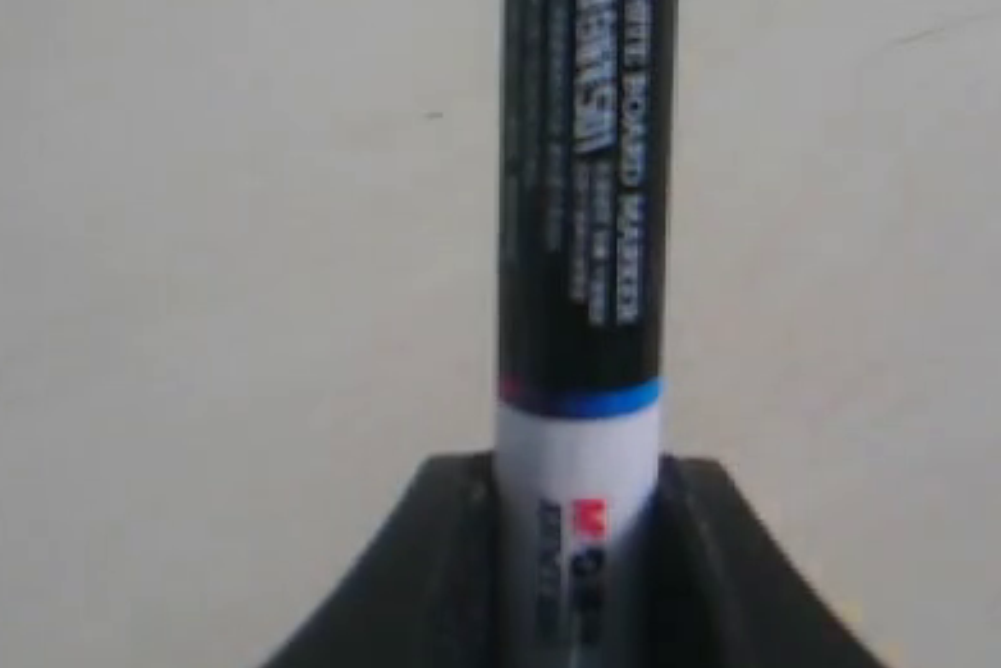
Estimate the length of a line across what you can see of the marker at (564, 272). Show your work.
Actual size ~ 1.3 cm
Edge pixels: (500, 272), (664, 274)
Size in the image = sqrt((664 - 500)**2 + (274 - 272)**2) = 164 px
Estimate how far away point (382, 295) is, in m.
0.32
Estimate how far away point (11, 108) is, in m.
0.35
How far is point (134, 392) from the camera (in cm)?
33.4
